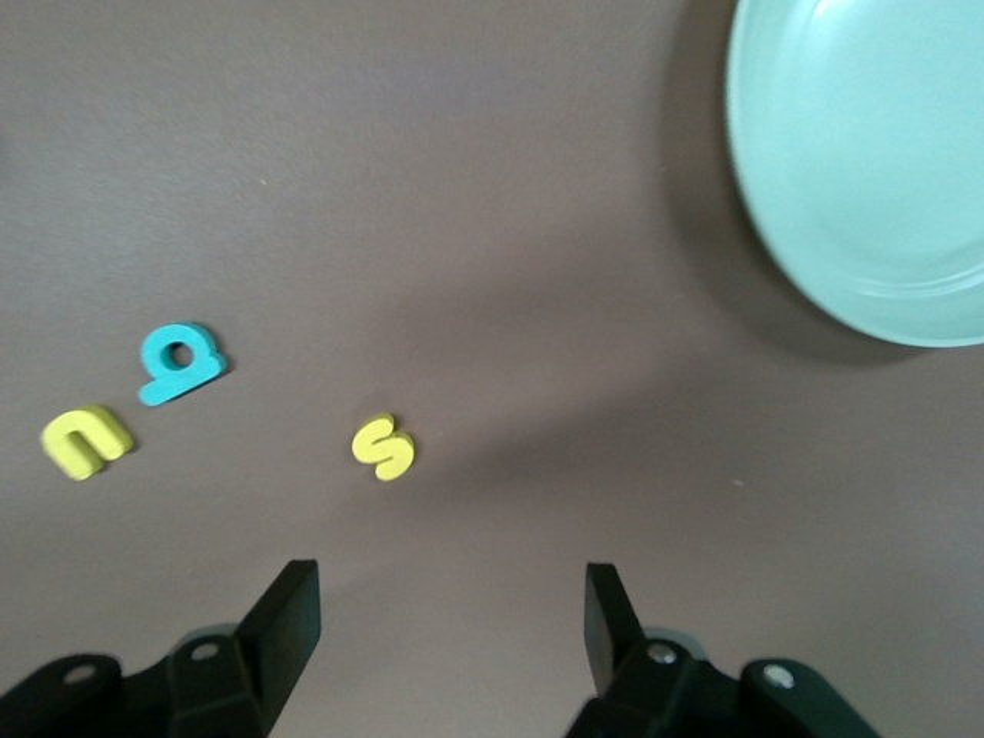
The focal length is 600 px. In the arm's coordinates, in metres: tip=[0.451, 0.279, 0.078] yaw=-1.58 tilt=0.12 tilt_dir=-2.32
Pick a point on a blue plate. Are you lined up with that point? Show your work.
Blue plate: pixel (855, 96)
Where the gripper would land: (448, 473)
Gap right in the picture ≈ 0.158 m
Gap up in the picture ≈ 0.147 m
Picture right, in the arm's axes = (cos(yaw), sin(yaw)) = (cos(-1.58), sin(-1.58)) = (-0.009, -1.000)
Picture up, in the arm's axes = (-sin(yaw), cos(yaw)) = (1.000, -0.009)
Move = gap right × picture right + gap up × picture up = 0.158 × (-0.009, -1.000) + 0.147 × (1.000, -0.009) = (0.146, -0.159) m
New position = tip + move = (0.451, 0.279) + (0.146, -0.159) = (0.597, 0.120) m
Distance to move = √(0.146² + (-0.159)²) = 0.216 m
Lined up (within 0.02 m)? 0.216 ≥ 0.02, so no
